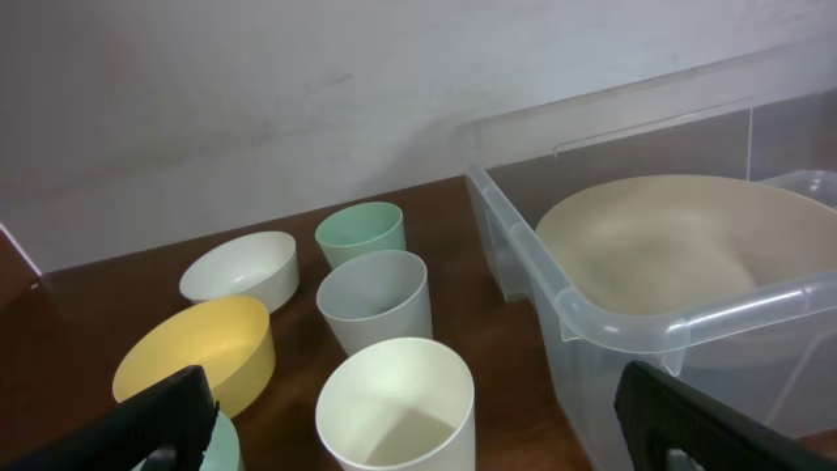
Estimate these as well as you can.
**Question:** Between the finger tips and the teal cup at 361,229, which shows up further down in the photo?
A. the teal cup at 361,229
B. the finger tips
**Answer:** B

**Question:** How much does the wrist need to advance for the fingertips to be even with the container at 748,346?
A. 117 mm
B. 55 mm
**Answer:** B

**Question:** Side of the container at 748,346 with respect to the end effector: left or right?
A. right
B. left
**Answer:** A

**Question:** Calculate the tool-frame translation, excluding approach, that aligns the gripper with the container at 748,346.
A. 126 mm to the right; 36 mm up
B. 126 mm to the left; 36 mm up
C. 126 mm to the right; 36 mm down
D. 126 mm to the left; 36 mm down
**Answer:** C

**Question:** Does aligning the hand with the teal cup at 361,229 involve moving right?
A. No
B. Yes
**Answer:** A

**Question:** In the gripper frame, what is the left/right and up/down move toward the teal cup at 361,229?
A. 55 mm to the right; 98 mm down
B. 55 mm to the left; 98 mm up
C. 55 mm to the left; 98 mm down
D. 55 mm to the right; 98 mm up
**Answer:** C

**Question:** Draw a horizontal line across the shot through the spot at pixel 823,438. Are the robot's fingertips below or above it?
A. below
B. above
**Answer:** B

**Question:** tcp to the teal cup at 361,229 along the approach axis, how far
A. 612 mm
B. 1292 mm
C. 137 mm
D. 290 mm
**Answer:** D

